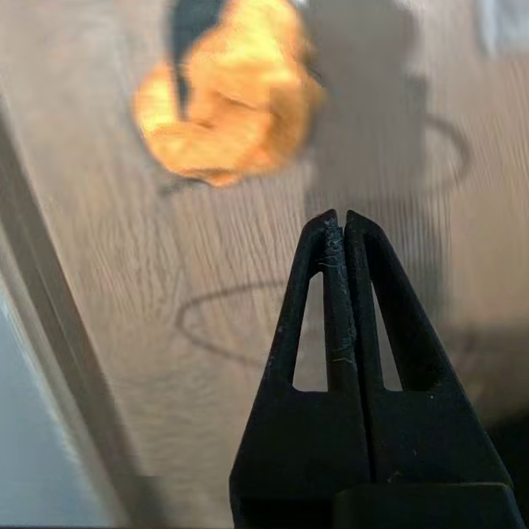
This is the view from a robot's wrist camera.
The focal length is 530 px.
The mustard-orange cloth @ (253,92) measures 0.108 m across.
The longest visible dimension of the mustard-orange cloth @ (253,92) is 0.159 m.
